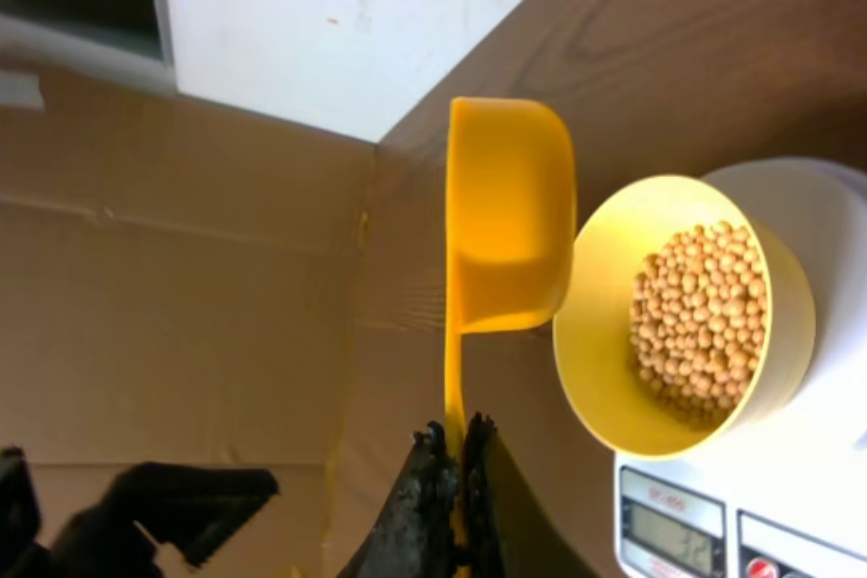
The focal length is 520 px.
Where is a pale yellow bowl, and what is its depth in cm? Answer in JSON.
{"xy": [659, 207], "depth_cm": 23.7}
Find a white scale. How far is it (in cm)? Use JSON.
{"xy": [814, 496], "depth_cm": 20.3}
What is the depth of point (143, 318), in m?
0.81
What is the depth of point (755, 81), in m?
0.28
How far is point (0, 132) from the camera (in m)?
0.75
